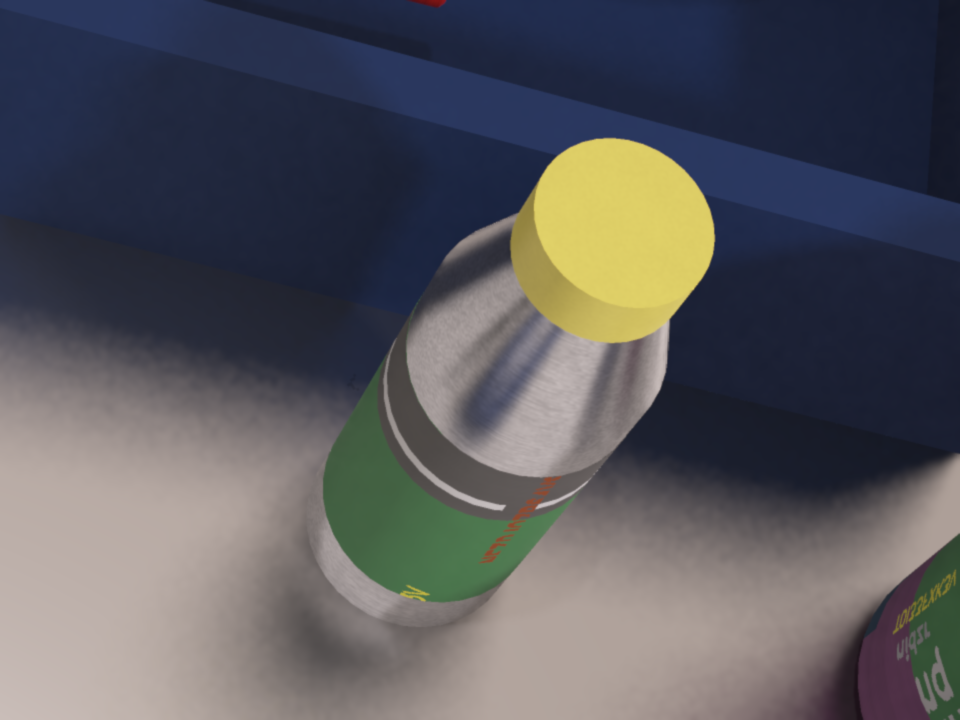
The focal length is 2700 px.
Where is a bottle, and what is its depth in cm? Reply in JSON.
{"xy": [510, 385], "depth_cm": 44.3}
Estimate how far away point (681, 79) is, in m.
0.601
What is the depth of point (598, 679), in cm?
53.9
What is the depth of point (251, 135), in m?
0.505
